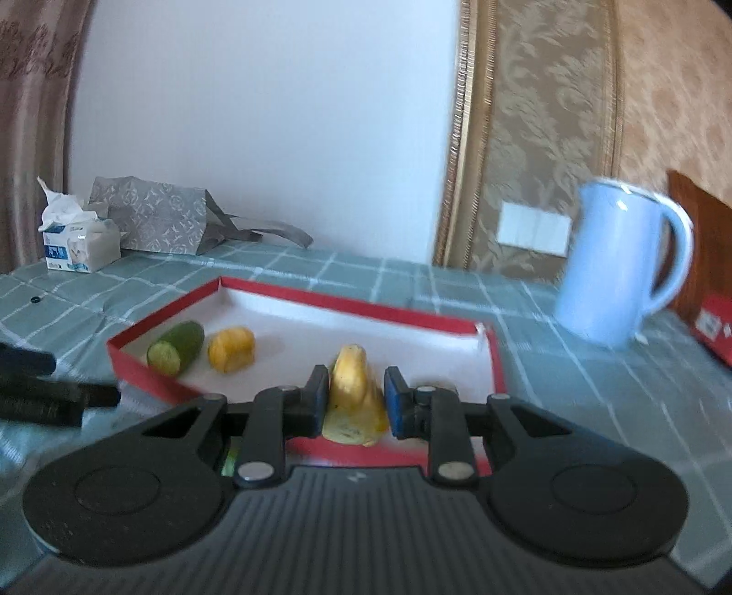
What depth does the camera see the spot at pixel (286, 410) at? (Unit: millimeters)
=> 89 mm.
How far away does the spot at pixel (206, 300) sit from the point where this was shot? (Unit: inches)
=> 14.7 in.
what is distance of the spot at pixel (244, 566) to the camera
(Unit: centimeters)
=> 3.3 cm.
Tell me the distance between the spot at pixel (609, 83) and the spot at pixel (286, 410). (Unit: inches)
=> 35.6 in.
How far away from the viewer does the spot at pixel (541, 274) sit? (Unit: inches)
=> 27.3 in.
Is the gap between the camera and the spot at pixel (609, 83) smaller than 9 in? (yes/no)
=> No.
